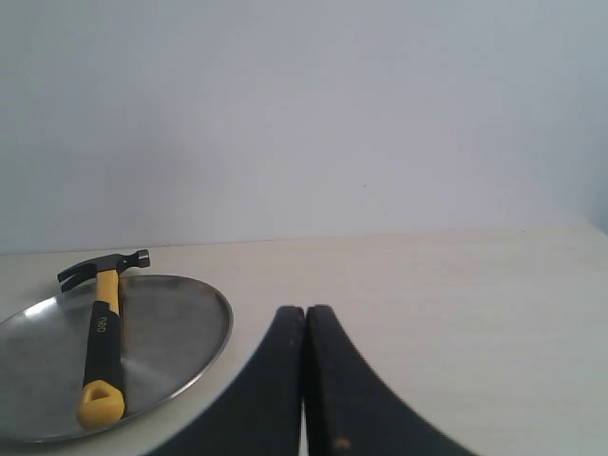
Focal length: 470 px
Input: i need the depth for the point at (x=357, y=296)
Output: Estimated at 22.1 inches.
Input: Checking: how far is the point at (x=431, y=51) from the point at (x=589, y=424)?
Output: About 18.0 inches.
Input: So how far away from us is the point at (x=54, y=121) in this picture?
Output: Close to 25.6 inches.
Input: camera to the point at (x=526, y=416) longer than camera to the point at (x=203, y=40)? (yes/no)
Output: No
